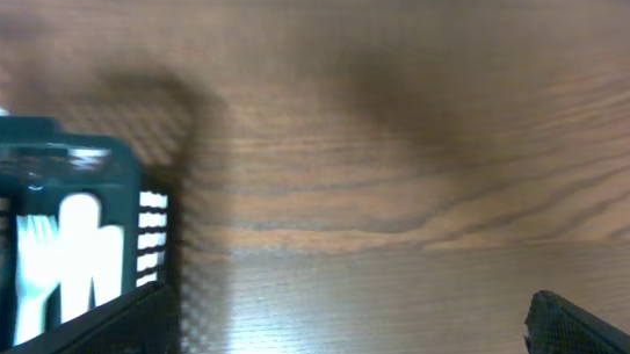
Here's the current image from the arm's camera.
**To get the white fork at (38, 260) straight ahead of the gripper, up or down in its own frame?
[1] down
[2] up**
1

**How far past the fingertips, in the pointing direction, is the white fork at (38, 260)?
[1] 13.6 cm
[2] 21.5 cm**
1

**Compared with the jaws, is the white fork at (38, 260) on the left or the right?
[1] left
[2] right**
1

